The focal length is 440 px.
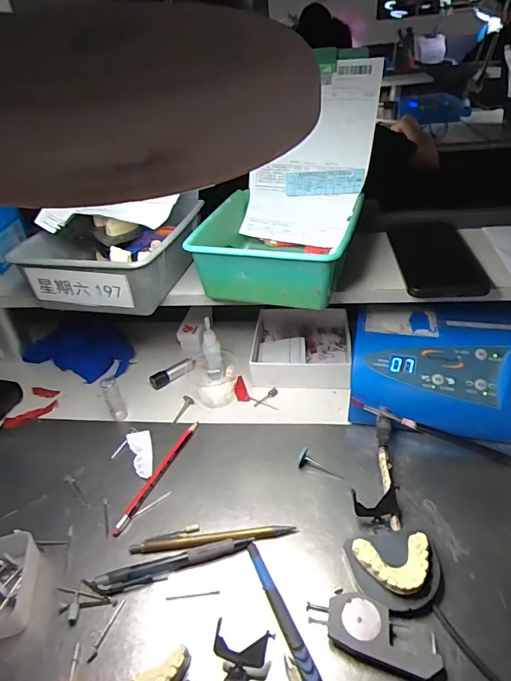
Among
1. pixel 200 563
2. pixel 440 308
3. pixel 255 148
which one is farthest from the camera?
pixel 440 308

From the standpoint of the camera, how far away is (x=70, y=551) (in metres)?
0.39

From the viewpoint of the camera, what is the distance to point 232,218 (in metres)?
0.54

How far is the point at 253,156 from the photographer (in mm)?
191

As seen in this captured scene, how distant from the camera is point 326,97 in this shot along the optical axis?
50.1cm

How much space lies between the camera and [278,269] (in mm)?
426

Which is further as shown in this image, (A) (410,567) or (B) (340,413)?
(B) (340,413)

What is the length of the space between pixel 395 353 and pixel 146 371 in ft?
1.08

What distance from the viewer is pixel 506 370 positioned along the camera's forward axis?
447mm

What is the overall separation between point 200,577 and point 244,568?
37 millimetres

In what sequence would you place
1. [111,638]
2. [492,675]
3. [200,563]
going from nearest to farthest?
1. [492,675]
2. [111,638]
3. [200,563]

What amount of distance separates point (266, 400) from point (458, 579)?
0.27m

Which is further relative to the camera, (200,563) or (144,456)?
(144,456)

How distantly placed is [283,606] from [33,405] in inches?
14.78

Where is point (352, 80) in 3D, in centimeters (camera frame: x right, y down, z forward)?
(11.0, -29.4, 49.3)

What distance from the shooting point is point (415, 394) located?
1.519 ft

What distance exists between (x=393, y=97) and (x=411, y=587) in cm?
194.6

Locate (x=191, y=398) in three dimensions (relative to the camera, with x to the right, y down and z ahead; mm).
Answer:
(-78, 71, 534)

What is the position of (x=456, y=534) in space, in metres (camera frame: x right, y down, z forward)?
(0.175, 0.169, 0.379)

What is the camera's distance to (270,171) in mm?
546

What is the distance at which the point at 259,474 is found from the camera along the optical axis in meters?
0.44

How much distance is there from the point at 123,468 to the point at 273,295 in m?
0.24

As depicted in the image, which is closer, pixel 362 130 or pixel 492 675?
pixel 492 675
